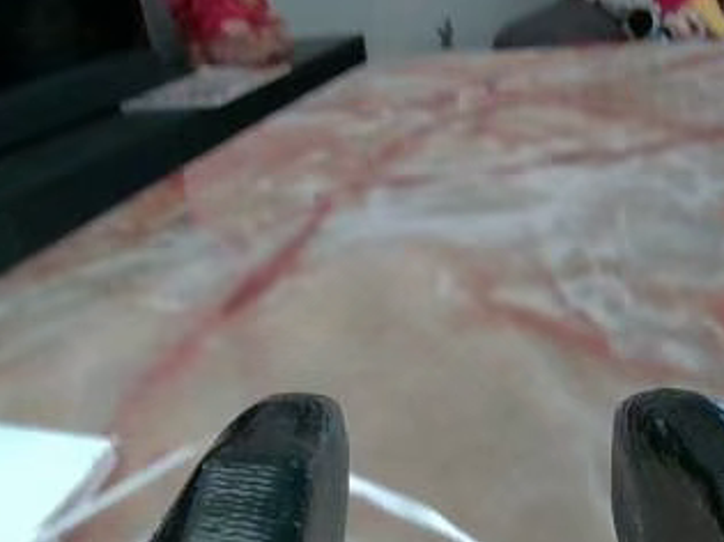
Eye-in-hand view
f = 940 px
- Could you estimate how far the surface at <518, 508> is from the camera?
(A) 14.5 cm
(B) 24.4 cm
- (B) 24.4 cm
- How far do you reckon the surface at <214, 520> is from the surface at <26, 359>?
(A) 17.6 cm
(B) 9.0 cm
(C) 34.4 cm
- (C) 34.4 cm
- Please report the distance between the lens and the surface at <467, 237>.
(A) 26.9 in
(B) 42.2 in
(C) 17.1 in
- (C) 17.1 in
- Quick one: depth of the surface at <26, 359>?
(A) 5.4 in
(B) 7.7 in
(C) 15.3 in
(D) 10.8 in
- (C) 15.3 in
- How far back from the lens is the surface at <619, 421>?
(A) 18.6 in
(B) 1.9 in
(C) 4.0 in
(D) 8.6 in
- (C) 4.0 in
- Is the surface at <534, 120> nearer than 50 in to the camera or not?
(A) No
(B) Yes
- (B) Yes
